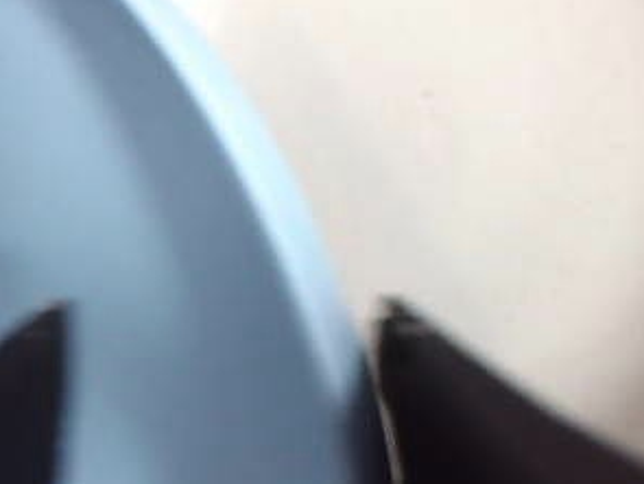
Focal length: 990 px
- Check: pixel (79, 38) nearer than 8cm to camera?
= Nope.
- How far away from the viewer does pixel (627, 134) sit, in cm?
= 21
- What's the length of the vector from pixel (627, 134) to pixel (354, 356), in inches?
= 4
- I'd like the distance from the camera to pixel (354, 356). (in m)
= 0.14
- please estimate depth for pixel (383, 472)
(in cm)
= 14
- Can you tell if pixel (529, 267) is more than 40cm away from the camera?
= Nope.
